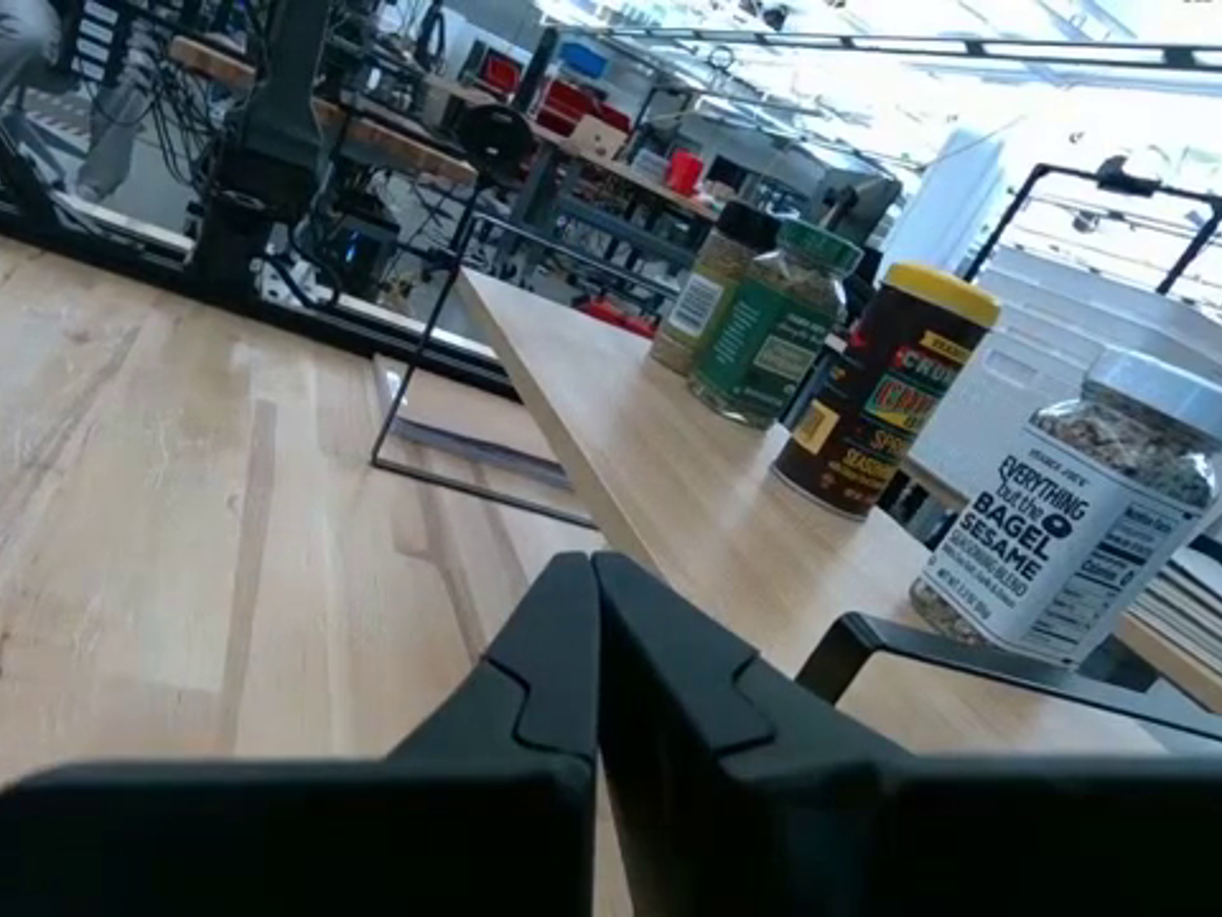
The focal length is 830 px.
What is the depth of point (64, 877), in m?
0.04
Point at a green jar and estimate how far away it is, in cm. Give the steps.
Location: (782, 314)
Endpoints: (733, 295), (817, 347)
Size in pixels = √((817 − 733)² + (347 − 295)²) = 99 px
Physical size ≈ 5.3 cm
Depth = focal length × physical size ÷ size in pixels = 830 × 5.3 ÷ 99 = 44.4 cm
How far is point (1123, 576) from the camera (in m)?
0.26
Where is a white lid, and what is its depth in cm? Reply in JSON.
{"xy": [1162, 385], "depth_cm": 24.7}
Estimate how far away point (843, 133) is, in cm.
481.9
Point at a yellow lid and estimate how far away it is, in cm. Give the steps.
Location: (930, 284)
Endpoints: (892, 267), (999, 315)
Size in pixels = √((999 − 892)² + (315 − 267)²) = 117 px
Physical size ≈ 4.8 cm
Depth = focal length × physical size ÷ size in pixels = 830 × 4.8 ÷ 117 = 34.1 cm
